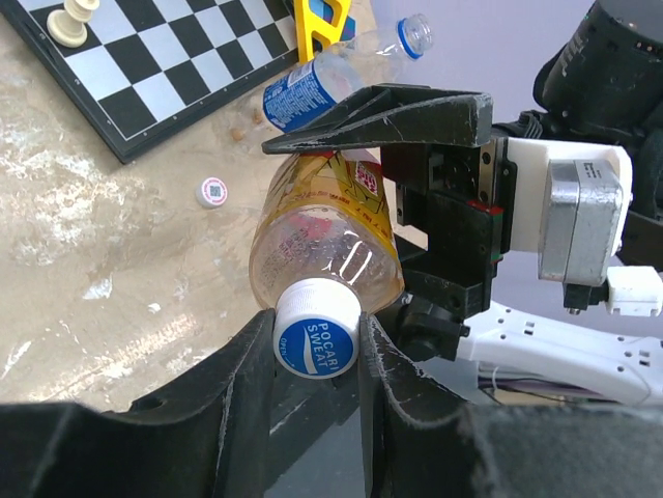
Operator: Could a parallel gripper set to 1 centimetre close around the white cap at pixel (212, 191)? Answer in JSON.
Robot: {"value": false}
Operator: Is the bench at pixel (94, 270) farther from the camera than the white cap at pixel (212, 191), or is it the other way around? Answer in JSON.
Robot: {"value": "white cap"}
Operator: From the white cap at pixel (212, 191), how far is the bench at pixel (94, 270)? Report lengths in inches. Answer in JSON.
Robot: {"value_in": 5.1}
